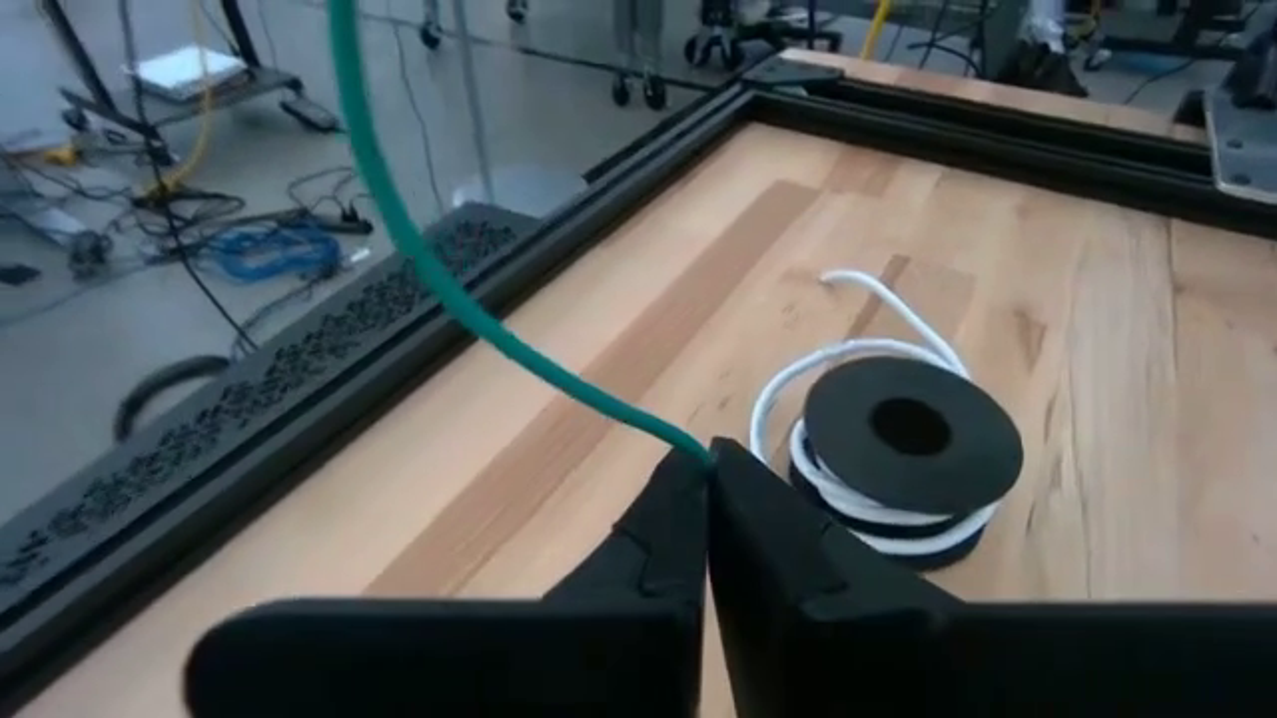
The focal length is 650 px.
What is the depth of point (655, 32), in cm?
235.0
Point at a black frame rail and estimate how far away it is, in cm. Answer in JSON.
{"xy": [148, 509], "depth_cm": 20.0}
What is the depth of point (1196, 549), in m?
0.21
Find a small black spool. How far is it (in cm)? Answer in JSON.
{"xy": [910, 435], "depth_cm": 21.4}
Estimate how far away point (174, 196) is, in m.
1.91
